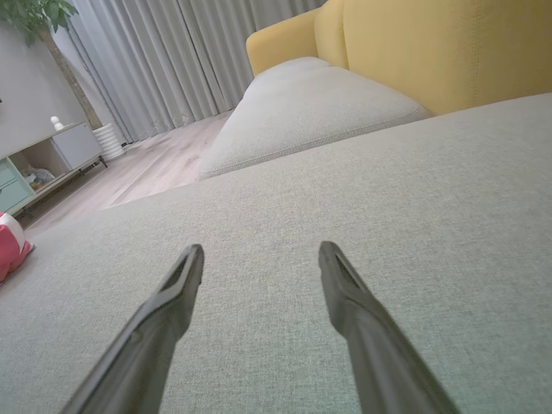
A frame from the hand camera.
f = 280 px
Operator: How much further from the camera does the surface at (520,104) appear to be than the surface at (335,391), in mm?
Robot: 249 millimeters.
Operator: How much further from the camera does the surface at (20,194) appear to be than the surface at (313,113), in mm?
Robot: 1224 millimeters.
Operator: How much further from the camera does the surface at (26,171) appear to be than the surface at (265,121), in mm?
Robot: 1490 millimeters.
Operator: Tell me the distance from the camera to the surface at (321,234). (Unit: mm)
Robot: 252 millimeters.
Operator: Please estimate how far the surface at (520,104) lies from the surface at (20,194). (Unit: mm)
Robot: 2699 millimeters.
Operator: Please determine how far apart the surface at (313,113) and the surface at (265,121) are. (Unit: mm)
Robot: 132 millimeters.
